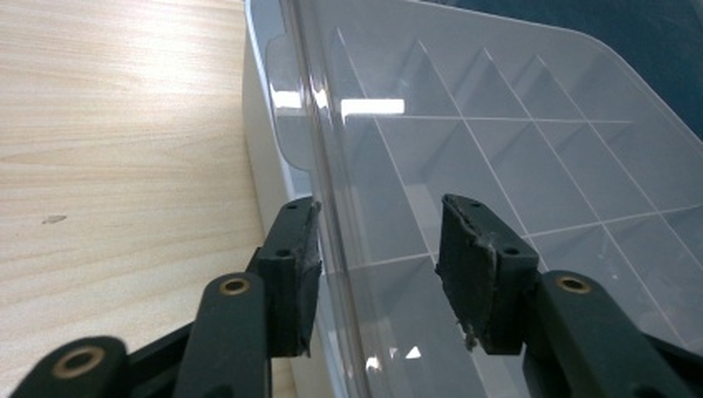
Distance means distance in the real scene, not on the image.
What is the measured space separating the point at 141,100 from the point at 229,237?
0.348 ft

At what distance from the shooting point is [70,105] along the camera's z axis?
0.659 feet

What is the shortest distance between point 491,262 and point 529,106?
0.226 m

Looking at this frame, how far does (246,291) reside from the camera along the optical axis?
0.219 ft

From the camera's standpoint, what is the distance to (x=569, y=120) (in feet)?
0.872

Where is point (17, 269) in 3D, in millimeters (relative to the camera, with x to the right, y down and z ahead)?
(-143, 30, 153)

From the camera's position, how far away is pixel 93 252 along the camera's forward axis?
16.7 centimetres

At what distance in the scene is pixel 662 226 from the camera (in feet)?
0.788

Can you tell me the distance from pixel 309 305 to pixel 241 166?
0.154 m

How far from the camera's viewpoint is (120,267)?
0.167 m

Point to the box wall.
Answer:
[261, 141]

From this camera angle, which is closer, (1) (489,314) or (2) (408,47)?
(1) (489,314)

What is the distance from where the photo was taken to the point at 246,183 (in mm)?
212

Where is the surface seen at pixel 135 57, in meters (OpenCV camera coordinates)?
(-0.142, -0.093, 0.234)

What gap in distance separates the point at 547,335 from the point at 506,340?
0.052 ft

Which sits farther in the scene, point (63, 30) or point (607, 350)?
point (63, 30)

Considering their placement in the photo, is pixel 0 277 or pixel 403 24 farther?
pixel 403 24

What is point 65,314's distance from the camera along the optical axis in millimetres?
151
